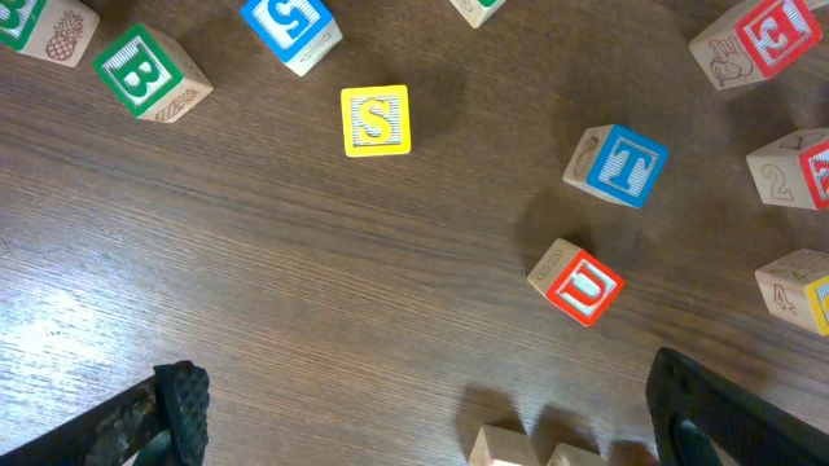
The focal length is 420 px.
[request] left/right distance from the fingertips to the block near column 148, row 70
A) left: 118 mm B) right: 118 mm
[reply] A) left: 118 mm
[request] Relative to the gripper, where exactly is the cube near column 617, row 162: left/right, above/below, ahead/behind?
A) right: 95 mm, up: 16 mm, forward: 120 mm B) left: 95 mm, up: 16 mm, forward: 120 mm
[reply] A) right: 95 mm, up: 16 mm, forward: 120 mm
[request] What vertical jog, in the end effector's frame, puts the fingertips in line with the block near column 148, row 70?
A) up: 56 mm B) down: 56 mm
[reply] A) up: 56 mm
[request] Forward distance along the gripper's axis, fingertips to the block near column 148, row 70?
A) 127 mm B) 258 mm
[reply] A) 127 mm
